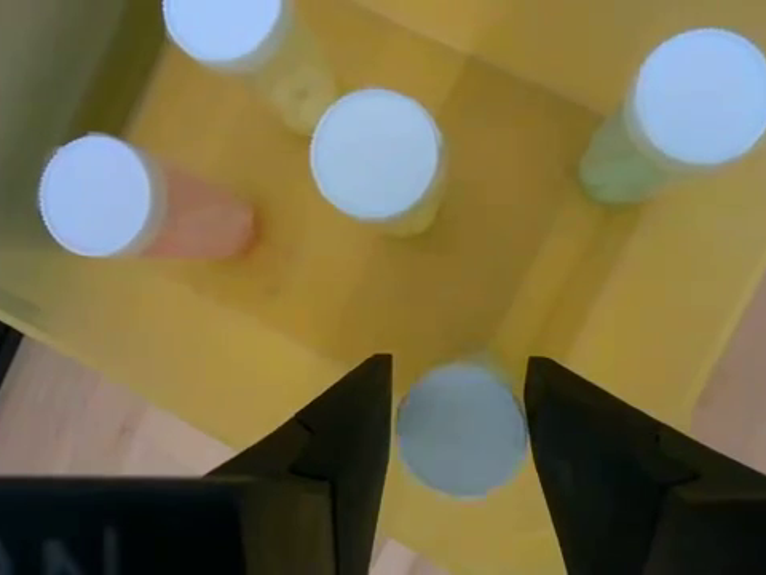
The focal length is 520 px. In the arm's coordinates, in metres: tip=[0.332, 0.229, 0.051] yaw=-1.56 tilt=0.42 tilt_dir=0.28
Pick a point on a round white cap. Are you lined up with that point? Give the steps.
Round white cap: pixel (461, 425)
Spot straight below the gripper: (462, 382)
Gap right in the picture ≈ 0.000 m
Gap up in the picture ≈ -0.007 m
Picture right, in the arm's axes = (cos(yaw), sin(yaw)) = (cos(-1.56), sin(-1.56)) = (0.011, -1.000)
Picture up, in the arm's axes = (-sin(yaw), cos(yaw)) = (1.000, 0.011)
Move = gap right × picture right + gap up × picture up = 0.000 × (0.011, -1.000) + (-0.007) × (1.000, 0.011) = (-0.007, 0.000) m
Target = tip + move = (0.332, 0.229) + (-0.007, 0.000) = (0.325, 0.229) m
Length of the move = √((-0.007)² + 0.000²) = 0.007 m
Lined up (within 0.02 m)? 0.007 < 0.02, so yes
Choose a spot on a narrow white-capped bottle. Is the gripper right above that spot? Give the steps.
Narrow white-capped bottle: pixel (244, 37)
Spot straight below the gripper: (462, 382)
Gap right in the picture ≈ -0.043 m
Gap up in the picture ≈ 0.070 m
Picture right, in the arm's axes = (cos(yaw), sin(yaw)) = (cos(-1.56), sin(-1.56)) = (0.011, -1.000)
Picture up, in the arm's axes = (-sin(yaw), cos(yaw)) = (1.000, 0.011)
Move = gap right × picture right + gap up × picture up = -0.043 × (0.011, -1.000) + 0.070 × (1.000, 0.011) = (0.070, 0.044) m
Target = tip + move = (0.332, 0.229) + (0.070, 0.044) = (0.402, 0.273) m
Length of the move = √(0.070² + 0.044²) = 0.083 m
Lined up (within 0.02 m)? 0.083 ≥ 0.02, so no
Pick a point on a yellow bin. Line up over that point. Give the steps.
Yellow bin: pixel (546, 273)
Spot straight below the gripper: (462, 382)
Gap right in the picture ≈ 0.025 m
Gap up in the picture ≈ 0.028 m
Picture right, in the arm's axes = (cos(yaw), sin(yaw)) = (cos(-1.56), sin(-1.56)) = (0.011, -1.000)
Picture up, in the arm's axes = (-sin(yaw), cos(yaw)) = (1.000, 0.011)
Move = gap right × picture right + gap up × picture up = 0.025 × (0.011, -1.000) + 0.028 × (1.000, 0.011) = (0.028, -0.025) m
Target = tip + move = (0.332, 0.229) + (0.028, -0.025) = (0.360, 0.204) m
Length of the move = √(0.028² + (-0.025)²) = 0.038 m
Lined up before moving (within 0.02 m)? 0.038 ≥ 0.02, so no
